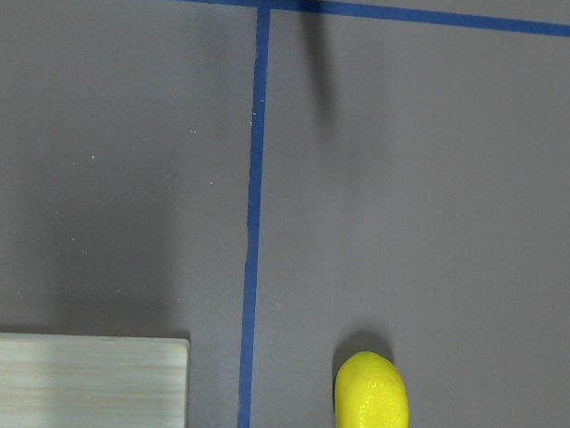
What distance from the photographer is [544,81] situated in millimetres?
357

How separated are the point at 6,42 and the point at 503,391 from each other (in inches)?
19.24

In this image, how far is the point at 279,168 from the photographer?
34.1 cm

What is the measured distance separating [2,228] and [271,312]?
215mm

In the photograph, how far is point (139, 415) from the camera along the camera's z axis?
12.88 inches

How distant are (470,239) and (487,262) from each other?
0.02m

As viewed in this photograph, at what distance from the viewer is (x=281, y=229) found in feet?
1.13

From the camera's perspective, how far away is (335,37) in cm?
34.1

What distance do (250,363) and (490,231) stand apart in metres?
0.23

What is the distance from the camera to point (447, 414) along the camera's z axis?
1.182 feet

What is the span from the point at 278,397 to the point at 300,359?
3.6 cm

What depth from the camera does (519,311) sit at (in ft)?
1.19

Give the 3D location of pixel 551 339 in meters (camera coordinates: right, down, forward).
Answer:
(0.230, 0.109, 0.366)

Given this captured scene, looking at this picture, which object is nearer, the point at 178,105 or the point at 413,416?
the point at 178,105

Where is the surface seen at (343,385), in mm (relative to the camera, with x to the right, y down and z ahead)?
(45, 131, 328)

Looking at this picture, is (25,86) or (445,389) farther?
(445,389)

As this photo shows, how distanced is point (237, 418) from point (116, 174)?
21.7 cm

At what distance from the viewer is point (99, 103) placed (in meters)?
0.33

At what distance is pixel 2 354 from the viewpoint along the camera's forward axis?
317 millimetres

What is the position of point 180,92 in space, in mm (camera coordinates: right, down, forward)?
(-81, -94, 332)

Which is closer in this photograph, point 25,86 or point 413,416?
point 25,86
